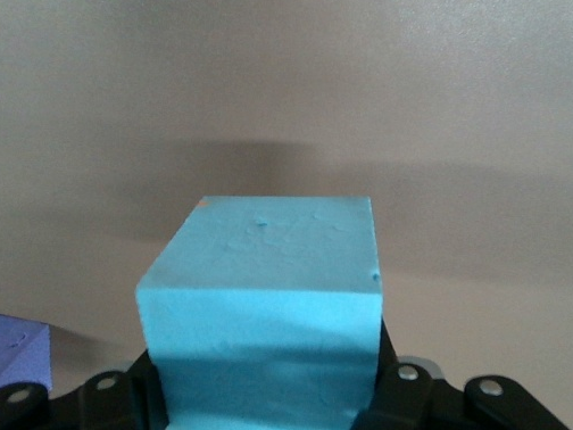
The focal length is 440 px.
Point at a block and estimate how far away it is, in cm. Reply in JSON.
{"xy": [259, 303], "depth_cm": 10.6}
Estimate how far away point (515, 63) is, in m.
0.210
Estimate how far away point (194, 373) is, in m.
0.115
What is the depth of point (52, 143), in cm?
24.6
